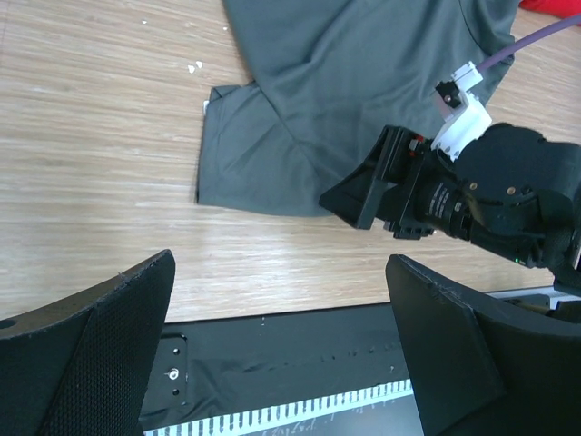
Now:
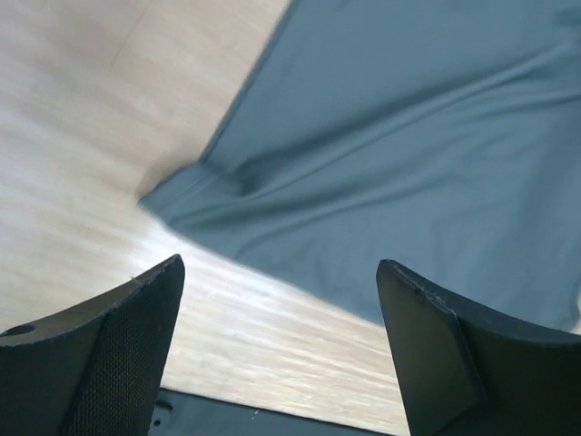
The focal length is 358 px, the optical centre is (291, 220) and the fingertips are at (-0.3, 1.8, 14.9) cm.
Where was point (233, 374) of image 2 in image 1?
[227, 290]
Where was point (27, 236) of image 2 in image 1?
out of view
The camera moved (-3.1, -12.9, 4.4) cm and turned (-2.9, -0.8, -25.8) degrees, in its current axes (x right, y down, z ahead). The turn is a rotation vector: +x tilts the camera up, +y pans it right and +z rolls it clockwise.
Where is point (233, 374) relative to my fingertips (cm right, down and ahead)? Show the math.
In image 1: (227, 290)
Lens distortion: small
Corrected for the turn = (227, 290) rotated by (2.9, 0.8, 25.8) degrees = (213, 239)
Parallax in y = 239 - 374 = -135 px
Pixels from centre = 239 - 220 = 19 px
Depth = (focal length × move down - pixels from centre × move ahead) / parallax = (358 × (-12.9) - 19 × 4.4) / (-135) = (-4618.2 - 83.6) / (-135) = -4701.8 / (-135) = 34.8 cm
Right of the camera ≈ -5.6 cm
Down from the camera ≈ 15.2 cm
From the fingertips = (right, down, depth) - fingertips = (-5.6, 15.2, 34.8) - (-0.3, 1.8, 14.9) = (-5.3, 13.4, 19.9) cm
Is that point where the fingertips would close? no
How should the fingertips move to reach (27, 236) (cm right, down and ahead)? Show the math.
In image 1: out of view, so can't triangulate
Depth by eye ≈ 25.7 cm
Right of the camera ≈ -19.2 cm
Down from the camera ≈ 1.2 cm
From the fingertips = (right, down, depth) - fingertips = (-19.2, 1.2, 25.7) - (-0.3, 1.8, 14.9) = (-18.9, -0.6, 10.8) cm
Is that point where the fingertips would close? no
